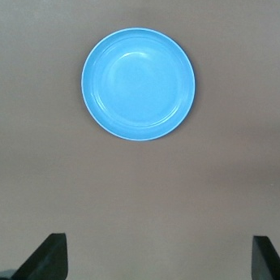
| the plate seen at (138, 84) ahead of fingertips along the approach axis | 41.9 cm |
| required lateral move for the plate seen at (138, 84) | left |
